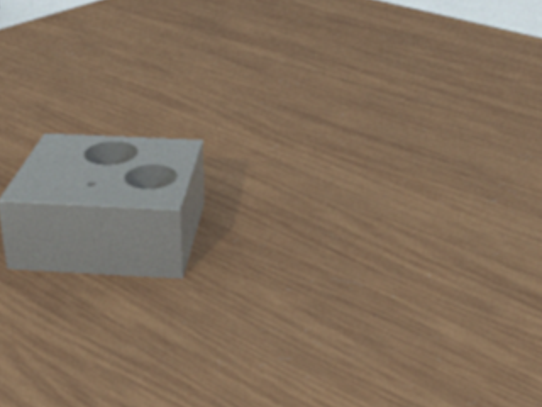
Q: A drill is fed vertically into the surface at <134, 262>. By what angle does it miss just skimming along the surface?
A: 0 deg
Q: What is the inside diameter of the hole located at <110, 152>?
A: 3.5 centimeters
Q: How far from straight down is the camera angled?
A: 61 deg
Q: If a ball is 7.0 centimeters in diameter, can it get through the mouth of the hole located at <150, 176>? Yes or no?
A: No
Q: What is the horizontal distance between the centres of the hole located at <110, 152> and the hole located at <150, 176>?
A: 4.4 centimeters
